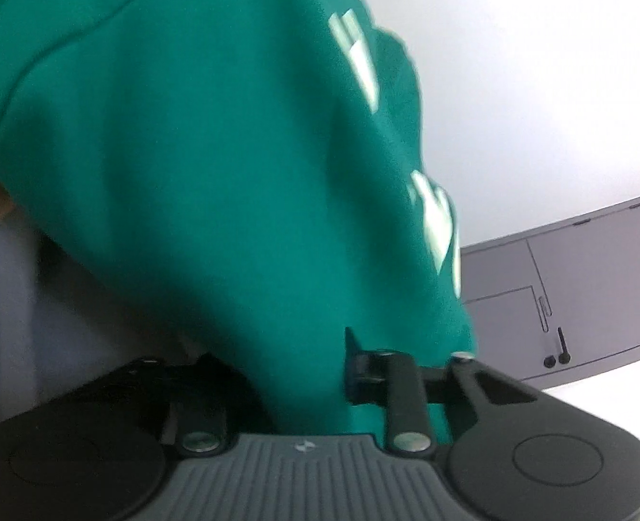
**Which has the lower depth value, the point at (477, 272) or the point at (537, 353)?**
the point at (537, 353)

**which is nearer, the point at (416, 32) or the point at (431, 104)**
the point at (416, 32)

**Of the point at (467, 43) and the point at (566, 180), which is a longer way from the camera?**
the point at (566, 180)

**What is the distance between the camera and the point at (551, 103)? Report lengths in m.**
1.27 metres

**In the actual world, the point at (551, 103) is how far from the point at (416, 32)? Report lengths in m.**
0.71 metres

